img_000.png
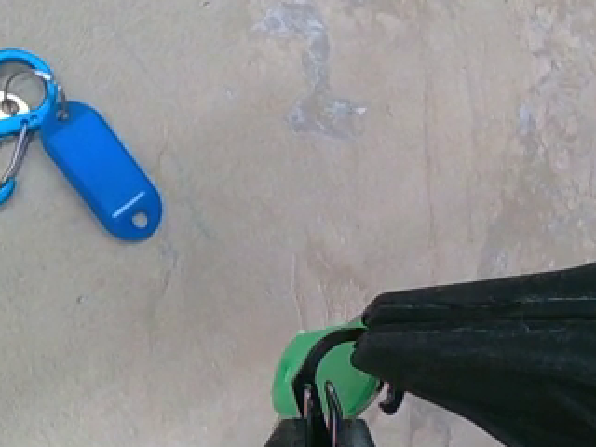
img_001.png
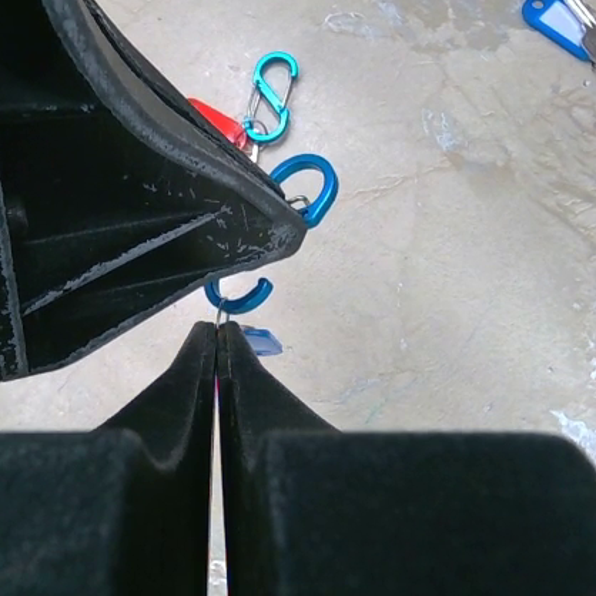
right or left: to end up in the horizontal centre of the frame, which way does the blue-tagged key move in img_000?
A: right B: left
A
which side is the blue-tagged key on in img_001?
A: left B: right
B
